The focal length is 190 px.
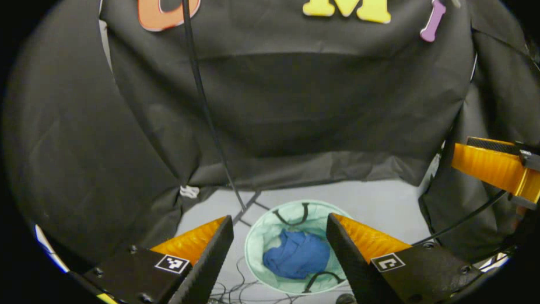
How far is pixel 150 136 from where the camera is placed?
0.76 metres

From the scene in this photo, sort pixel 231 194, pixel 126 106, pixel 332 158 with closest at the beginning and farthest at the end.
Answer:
pixel 126 106, pixel 332 158, pixel 231 194

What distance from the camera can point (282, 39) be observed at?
0.50 m

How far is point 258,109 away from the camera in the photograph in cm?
70.1

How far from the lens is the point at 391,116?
692mm

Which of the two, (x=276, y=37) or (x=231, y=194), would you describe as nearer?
(x=276, y=37)

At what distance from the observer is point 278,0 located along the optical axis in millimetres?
390

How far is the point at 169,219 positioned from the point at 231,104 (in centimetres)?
95.6

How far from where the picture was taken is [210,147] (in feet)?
3.00

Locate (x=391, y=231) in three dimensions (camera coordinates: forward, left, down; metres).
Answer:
(0.825, -0.689, 0.550)

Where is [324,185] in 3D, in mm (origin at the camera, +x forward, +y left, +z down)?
(1117, -339, 245)

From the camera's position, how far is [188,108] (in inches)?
28.19

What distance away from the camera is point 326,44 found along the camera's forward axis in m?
0.50

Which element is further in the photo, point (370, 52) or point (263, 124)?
point (263, 124)

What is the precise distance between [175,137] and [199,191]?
484 mm

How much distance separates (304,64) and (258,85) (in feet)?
0.59

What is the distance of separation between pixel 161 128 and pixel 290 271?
865 millimetres

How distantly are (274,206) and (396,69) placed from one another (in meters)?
1.02

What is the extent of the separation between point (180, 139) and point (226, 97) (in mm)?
367

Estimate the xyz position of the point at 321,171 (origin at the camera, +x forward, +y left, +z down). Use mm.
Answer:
(1014, -285, 126)

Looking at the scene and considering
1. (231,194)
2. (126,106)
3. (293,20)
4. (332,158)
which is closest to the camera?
(293,20)

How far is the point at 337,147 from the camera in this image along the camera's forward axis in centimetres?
87.6

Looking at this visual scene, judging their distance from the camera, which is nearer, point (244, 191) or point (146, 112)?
point (146, 112)
